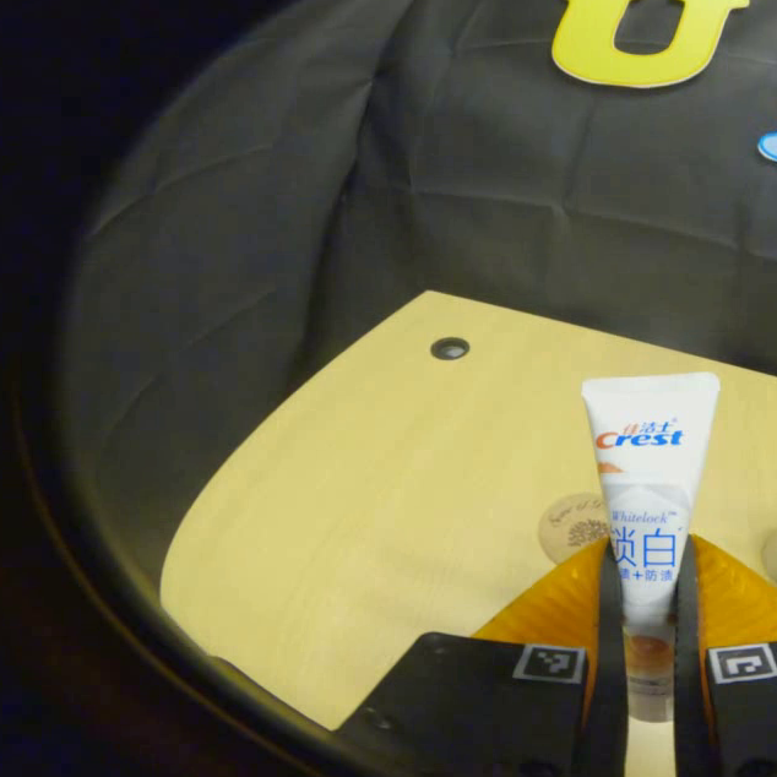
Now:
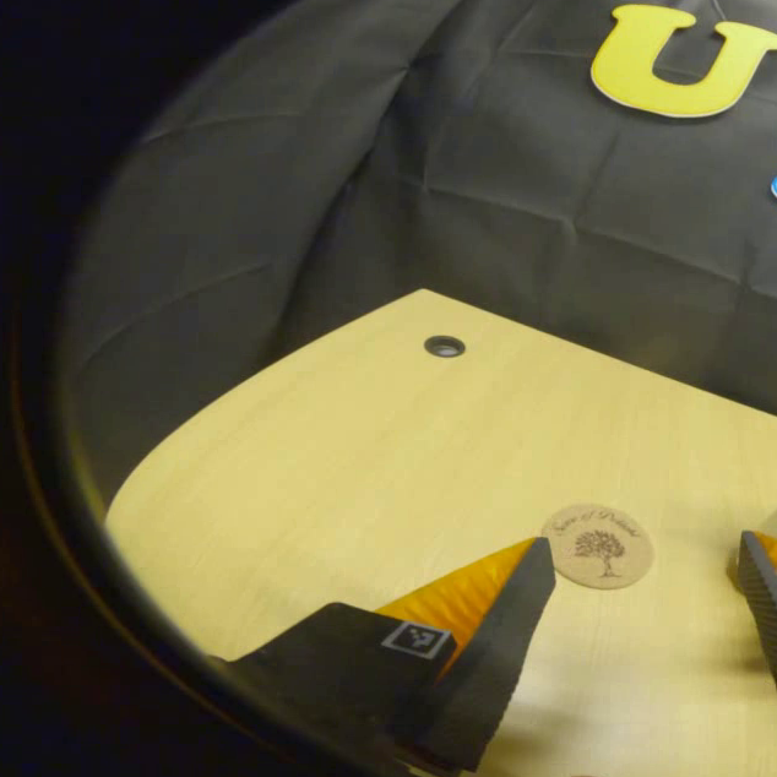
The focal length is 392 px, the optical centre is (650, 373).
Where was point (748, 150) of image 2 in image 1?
[727, 111]
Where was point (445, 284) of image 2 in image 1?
[449, 283]
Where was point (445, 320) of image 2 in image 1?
[450, 321]
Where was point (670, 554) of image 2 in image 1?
hidden
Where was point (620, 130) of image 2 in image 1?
[593, 108]
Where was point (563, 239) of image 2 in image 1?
[554, 225]
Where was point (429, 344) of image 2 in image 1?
[436, 348]
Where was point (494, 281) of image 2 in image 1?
[496, 273]
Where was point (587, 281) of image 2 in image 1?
[585, 262]
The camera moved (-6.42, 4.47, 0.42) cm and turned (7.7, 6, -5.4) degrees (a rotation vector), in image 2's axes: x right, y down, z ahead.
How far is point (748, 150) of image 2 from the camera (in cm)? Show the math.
In image 1: (727, 111)
Lens distortion: too large to triangulate
Depth ≈ 64.9 cm
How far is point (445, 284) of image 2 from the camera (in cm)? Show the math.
In image 1: (449, 283)
Lens distortion: too large to triangulate
Depth ≈ 77.1 cm
